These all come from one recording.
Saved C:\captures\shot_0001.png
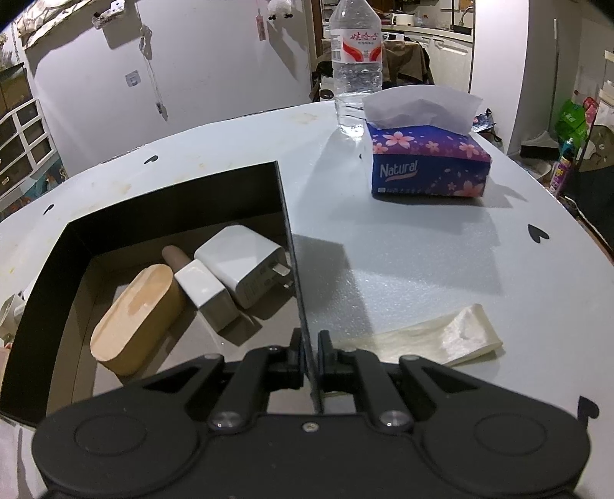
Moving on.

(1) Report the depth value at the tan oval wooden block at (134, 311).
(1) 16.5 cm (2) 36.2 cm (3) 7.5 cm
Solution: (1) 16.5 cm
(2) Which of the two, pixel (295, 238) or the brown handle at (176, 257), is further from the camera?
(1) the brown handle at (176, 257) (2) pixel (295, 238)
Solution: (2) pixel (295, 238)
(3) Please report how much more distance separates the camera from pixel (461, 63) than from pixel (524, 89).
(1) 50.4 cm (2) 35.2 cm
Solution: (2) 35.2 cm
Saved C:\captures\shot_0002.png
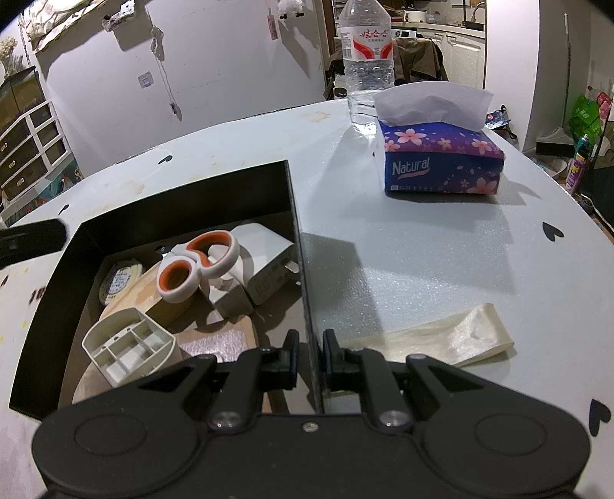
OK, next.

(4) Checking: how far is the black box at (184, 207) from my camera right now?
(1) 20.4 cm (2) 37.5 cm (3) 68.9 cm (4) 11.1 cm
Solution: (1) 20.4 cm
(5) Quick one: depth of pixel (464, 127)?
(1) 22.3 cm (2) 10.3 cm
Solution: (1) 22.3 cm
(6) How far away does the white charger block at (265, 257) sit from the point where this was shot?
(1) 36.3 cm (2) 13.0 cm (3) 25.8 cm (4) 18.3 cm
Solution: (4) 18.3 cm
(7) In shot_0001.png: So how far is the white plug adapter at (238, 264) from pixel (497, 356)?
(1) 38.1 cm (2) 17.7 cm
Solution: (2) 17.7 cm
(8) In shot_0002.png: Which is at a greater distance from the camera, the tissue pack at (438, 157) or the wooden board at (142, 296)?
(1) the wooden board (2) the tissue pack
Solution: (2) the tissue pack
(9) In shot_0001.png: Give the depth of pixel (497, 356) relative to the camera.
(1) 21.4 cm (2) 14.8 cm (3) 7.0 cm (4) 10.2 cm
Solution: (2) 14.8 cm
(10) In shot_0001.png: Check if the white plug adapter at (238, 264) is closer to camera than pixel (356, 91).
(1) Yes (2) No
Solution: (1) Yes
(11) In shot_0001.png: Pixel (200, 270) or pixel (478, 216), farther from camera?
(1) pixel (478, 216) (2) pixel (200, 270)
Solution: (1) pixel (478, 216)
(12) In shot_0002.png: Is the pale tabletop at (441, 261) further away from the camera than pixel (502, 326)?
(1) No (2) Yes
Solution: (2) Yes
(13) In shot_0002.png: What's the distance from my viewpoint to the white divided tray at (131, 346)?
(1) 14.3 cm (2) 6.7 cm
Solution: (1) 14.3 cm
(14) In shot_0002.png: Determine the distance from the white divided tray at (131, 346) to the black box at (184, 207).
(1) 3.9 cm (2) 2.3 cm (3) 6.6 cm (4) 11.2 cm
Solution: (4) 11.2 cm
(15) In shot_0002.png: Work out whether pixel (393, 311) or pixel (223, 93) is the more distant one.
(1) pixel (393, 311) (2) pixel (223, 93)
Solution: (2) pixel (223, 93)
